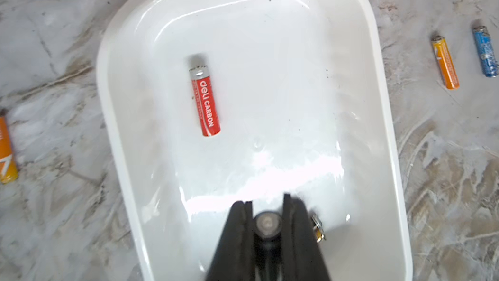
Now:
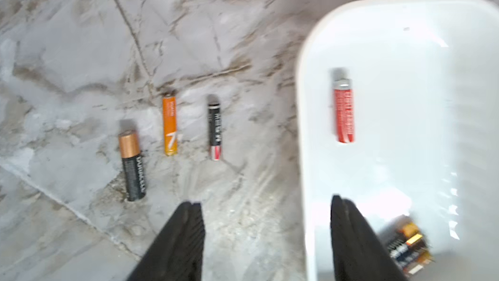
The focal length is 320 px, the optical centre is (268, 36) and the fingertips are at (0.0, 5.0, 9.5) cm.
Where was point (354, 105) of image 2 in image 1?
[214, 94]
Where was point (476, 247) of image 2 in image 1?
[365, 217]
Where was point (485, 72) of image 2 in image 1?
[348, 38]
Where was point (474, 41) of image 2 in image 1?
[335, 5]
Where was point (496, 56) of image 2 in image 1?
[353, 20]
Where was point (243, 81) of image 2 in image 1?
[86, 86]
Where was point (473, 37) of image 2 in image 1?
[333, 1]
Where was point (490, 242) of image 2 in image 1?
[373, 211]
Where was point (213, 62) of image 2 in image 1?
[45, 71]
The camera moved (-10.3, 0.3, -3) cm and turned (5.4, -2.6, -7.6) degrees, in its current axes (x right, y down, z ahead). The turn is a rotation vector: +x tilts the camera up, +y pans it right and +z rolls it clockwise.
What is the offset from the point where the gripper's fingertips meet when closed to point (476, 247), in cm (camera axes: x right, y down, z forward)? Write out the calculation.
Same point in image 1: (365, 217)
Lens distortion: small
Corrected for the turn = (365, 217) rotated by (-5.4, 2.6, 7.6) degrees = (359, 276)
Disparity in x = 359 − 476 = -117 px
Pixels from centre = 359 − 268 = 91 px
Depth = (focal length × move right − pixels from centre × move ahead) / disparity = (320 × (-10.3) − 91 × (-3)) / (-117) = (-3296 − (-273)) / (-117) = -3023 / (-117) = 25.8 cm
Right of the camera ≈ 16.7 cm
Down from the camera ≈ 15.9 cm
Offset = (right, down, depth) − fingertips = (16.7, 15.9, 25.8) − (0.0, 5.0, 9.5) = (16.7, 10.9, 16.3) cm
Between the fingers? no
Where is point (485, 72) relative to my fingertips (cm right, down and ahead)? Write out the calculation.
Same point in image 1: (348, 38)
Lens distortion: small
Corrected for the turn = (348, 38) rotated by (-5.4, 2.6, 7.6) degrees = (361, 80)
Disparity in x = 361 − 485 = -124 px
Pixels from centre = 361 − 268 = 93 px
Depth = (focal length × move right − pixels from centre × move ahead) / disparity = (320 × (-10.3) − 93 × (-3)) / (-124) = (-3296 − (-279)) / (-124) = -3017 / (-124) = 24.3 cm
Right of the camera ≈ 16.5 cm
Down from the camera ≈ 2.6 cm
Offset = (right, down, depth) − fingertips = (16.5, 2.6, 24.3) − (0.0, 5.0, 9.5) = (16.5, -2.4, 14.8) cm
Between the fingers? no
